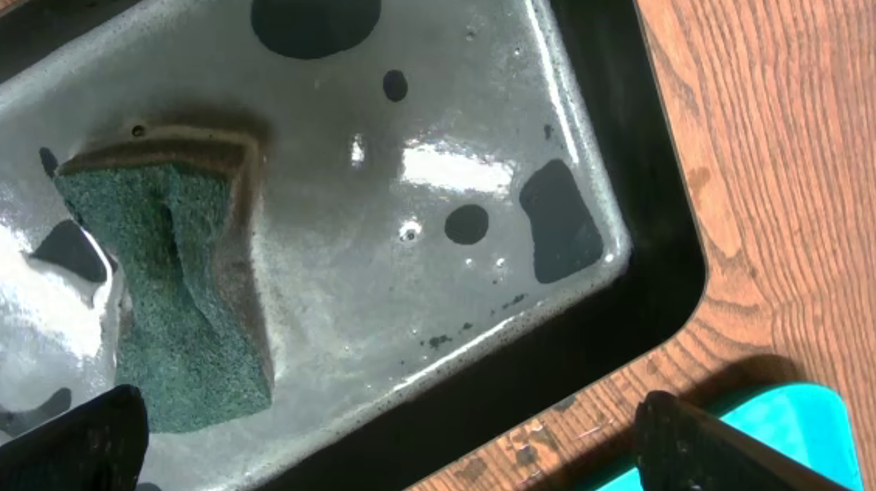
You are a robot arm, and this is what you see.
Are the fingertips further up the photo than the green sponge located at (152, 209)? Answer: No
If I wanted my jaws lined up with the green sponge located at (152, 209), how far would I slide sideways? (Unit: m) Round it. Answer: Left 0.06 metres
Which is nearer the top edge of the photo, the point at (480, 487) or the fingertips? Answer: The fingertips
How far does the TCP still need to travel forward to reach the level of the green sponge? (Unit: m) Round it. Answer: Approximately 0.05 metres
